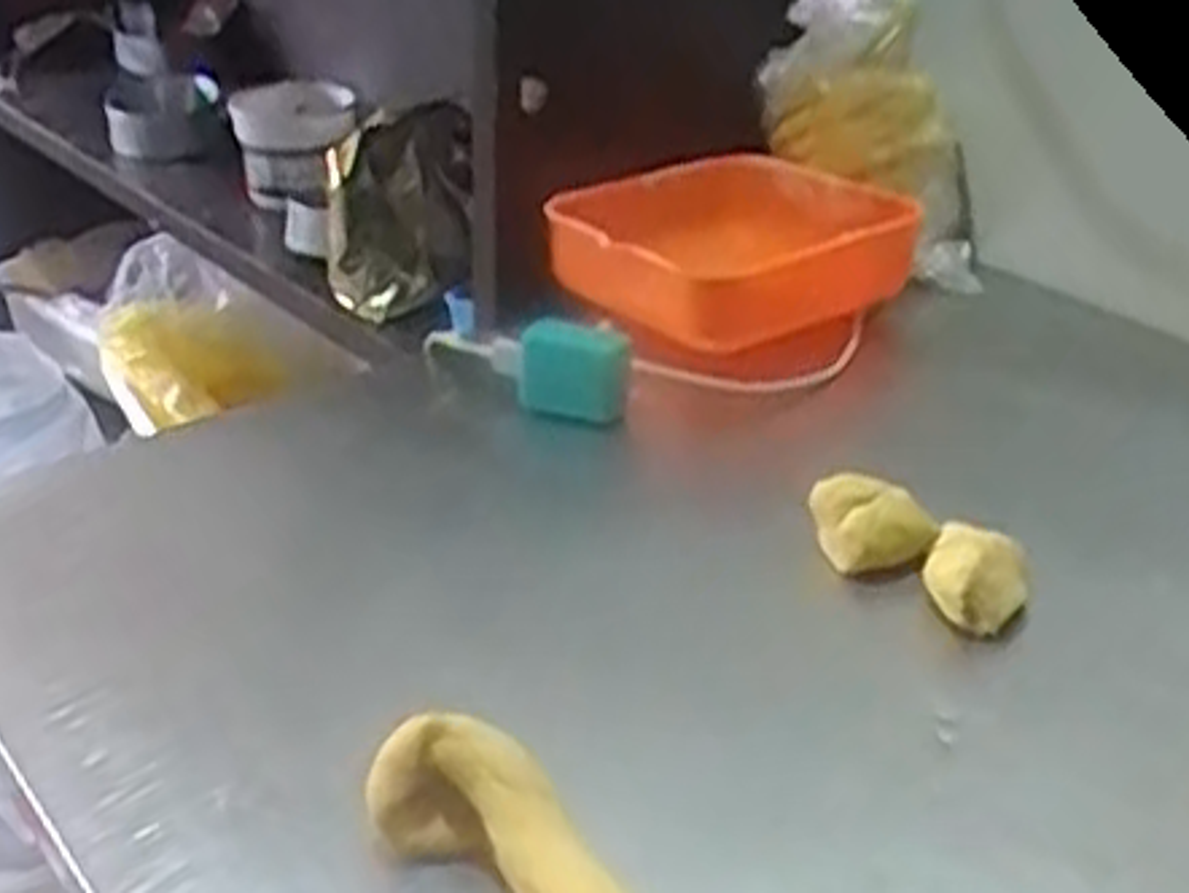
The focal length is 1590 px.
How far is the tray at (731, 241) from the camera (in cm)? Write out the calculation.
Endpoints: (559, 284), (919, 208)
Actual size: about 18.8 cm
Size in the image = sqrt((919 - 559)^2 + (284 - 208)^2) = 368 px
Distance from the camera = focal length * actual size / size in the image = 1590 * 18.8 / 368 = 81.2 cm
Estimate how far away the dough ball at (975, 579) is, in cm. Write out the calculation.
Endpoints: (975, 525), (976, 638)
Actual size: about 4.1 cm
Size in the image = sqrt((976 - 975)^2 + (638 - 525)^2) = 113 px
Distance from the camera = focal length * actual size / size in the image = 1590 * 4.1 / 113 = 57.7 cm
